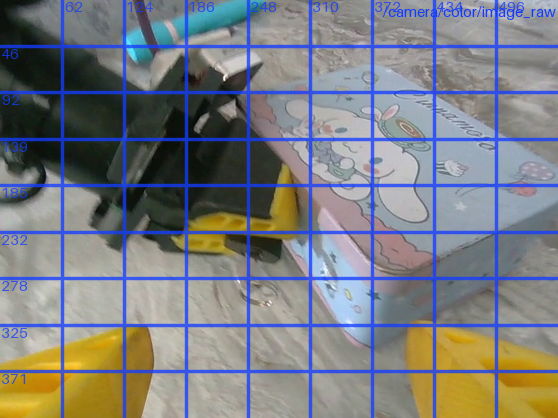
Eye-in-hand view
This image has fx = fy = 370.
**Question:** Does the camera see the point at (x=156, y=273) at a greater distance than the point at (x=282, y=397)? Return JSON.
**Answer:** {"estimate": true}

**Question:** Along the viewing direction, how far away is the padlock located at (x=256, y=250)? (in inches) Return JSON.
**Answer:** {"estimate_in": 7.7}

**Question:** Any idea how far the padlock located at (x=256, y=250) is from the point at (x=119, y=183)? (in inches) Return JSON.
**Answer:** {"estimate_in": 3.1}

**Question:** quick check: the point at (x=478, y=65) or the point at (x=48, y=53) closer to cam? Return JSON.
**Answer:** {"estimate": "point at (x=48, y=53)"}

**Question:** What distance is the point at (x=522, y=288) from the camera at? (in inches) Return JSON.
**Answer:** {"estimate_in": 9.0}

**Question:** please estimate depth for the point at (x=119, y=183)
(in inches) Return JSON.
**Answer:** {"estimate_in": 5.9}

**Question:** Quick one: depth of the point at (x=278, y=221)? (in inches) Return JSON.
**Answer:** {"estimate_in": 7.1}

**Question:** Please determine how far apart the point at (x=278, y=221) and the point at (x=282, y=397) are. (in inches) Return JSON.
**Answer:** {"estimate_in": 4.1}

